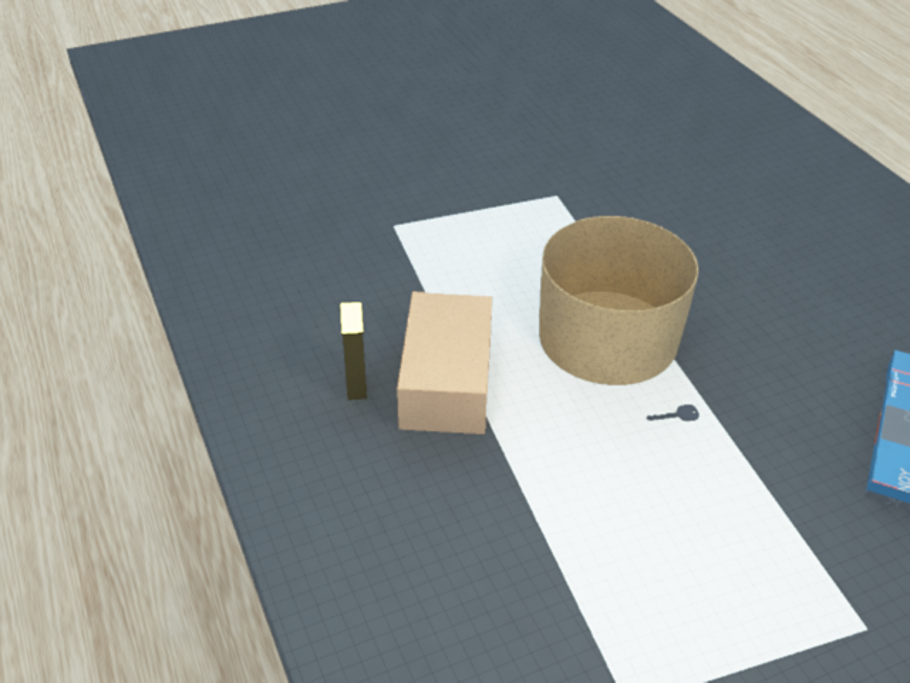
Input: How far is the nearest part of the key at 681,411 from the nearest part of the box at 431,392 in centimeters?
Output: 16
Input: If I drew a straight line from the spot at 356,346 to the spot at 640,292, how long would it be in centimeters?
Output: 35
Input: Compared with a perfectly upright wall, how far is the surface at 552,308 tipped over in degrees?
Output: 2
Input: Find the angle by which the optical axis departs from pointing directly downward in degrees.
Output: 48
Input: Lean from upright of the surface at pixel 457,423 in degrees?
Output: 0
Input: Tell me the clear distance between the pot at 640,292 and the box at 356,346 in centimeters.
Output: 19
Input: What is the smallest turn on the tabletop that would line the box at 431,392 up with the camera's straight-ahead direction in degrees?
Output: 3
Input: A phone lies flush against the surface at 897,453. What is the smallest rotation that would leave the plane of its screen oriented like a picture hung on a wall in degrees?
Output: 90
